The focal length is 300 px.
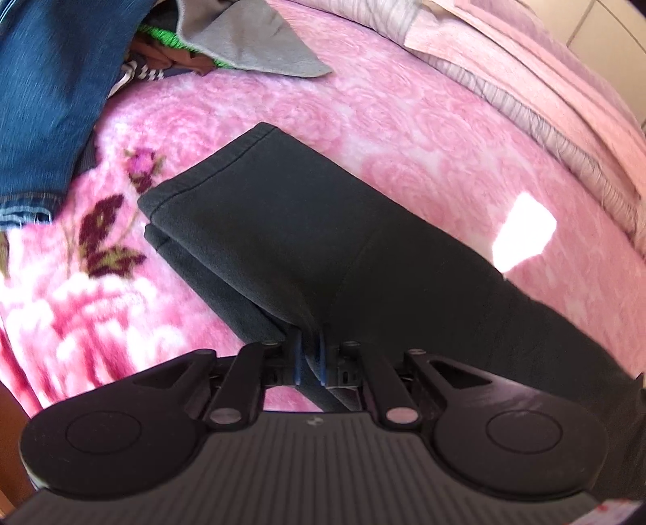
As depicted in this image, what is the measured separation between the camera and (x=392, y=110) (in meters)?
0.378

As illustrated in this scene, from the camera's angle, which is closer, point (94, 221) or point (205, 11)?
point (94, 221)

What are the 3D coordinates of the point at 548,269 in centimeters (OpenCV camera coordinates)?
(29.6, 1.6, 30.1)

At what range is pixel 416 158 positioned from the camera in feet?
1.071

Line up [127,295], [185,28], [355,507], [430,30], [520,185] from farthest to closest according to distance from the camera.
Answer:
[430,30]
[520,185]
[185,28]
[127,295]
[355,507]

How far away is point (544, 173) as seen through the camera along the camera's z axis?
1.484 ft

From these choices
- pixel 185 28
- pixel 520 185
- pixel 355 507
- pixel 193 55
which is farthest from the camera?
pixel 520 185

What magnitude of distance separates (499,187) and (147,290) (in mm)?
420

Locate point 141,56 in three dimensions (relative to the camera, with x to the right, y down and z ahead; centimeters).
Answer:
(-19.4, -22.5, 24.3)

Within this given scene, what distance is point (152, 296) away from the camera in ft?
0.529

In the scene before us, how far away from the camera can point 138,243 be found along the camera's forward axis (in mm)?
175

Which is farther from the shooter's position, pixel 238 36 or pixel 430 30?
pixel 430 30

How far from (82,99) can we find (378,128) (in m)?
0.324

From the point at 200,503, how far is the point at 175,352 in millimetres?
130

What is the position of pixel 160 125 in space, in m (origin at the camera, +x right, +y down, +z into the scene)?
(-0.145, -0.123, 0.239)

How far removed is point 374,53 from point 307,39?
0.141 meters

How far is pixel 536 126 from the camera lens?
49.6cm

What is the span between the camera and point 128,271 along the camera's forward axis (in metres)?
0.163

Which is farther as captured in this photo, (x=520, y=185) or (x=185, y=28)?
(x=520, y=185)

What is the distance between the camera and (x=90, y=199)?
0.591ft

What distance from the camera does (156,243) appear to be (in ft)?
0.575

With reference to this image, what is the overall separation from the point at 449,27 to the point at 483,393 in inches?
27.13
